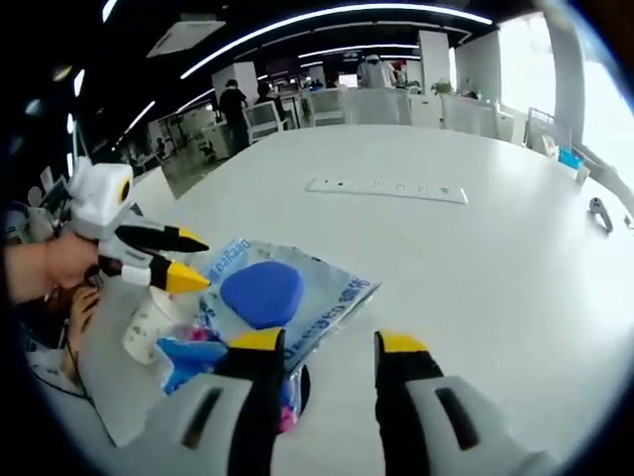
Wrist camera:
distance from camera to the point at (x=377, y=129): 69.9 centimetres
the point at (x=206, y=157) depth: 385.9 centimetres
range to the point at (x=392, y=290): 20.7 centimetres
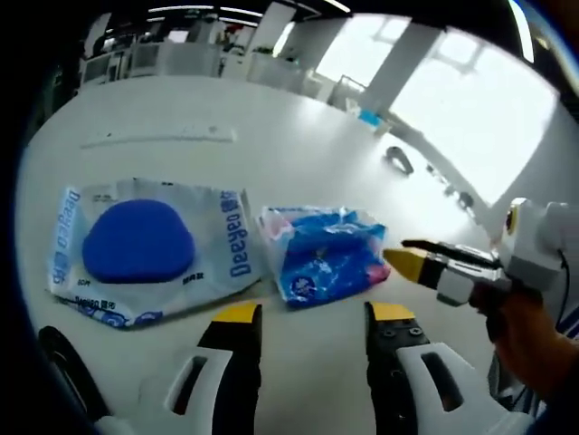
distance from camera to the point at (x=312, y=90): 252.5 centimetres
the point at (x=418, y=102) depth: 168.5 centimetres
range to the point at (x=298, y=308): 15.0 centimetres
